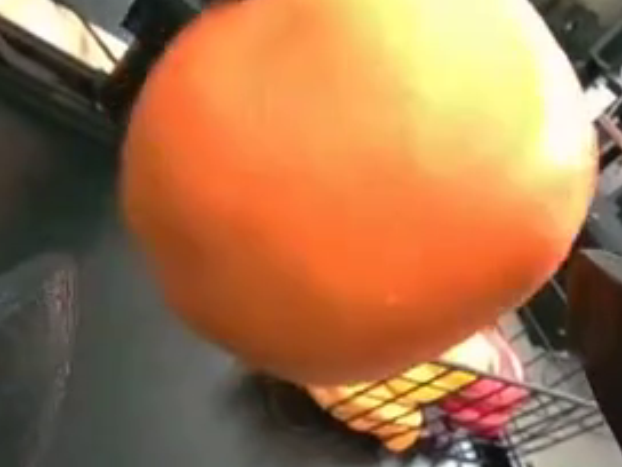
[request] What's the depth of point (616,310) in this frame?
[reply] Depth: 9.8 cm.
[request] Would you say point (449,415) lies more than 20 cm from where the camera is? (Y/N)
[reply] Y
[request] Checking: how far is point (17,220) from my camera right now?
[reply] The depth is 44.6 cm.
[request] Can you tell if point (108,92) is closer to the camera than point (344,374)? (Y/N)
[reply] N
